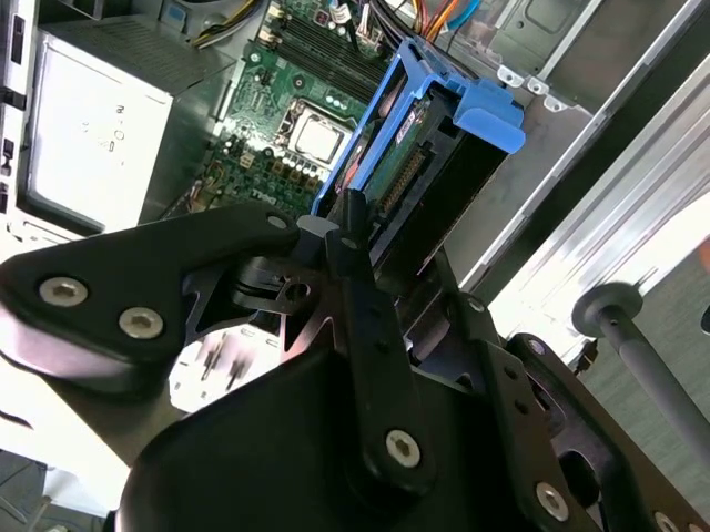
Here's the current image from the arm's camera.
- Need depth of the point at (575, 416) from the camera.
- Close to 3.9 in.
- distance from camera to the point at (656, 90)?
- 9.6 in, roughly.
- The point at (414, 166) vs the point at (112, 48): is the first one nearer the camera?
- Yes.
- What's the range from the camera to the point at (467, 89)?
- Estimated at 4.6 in.
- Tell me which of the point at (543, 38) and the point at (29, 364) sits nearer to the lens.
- The nearer one is the point at (29, 364).
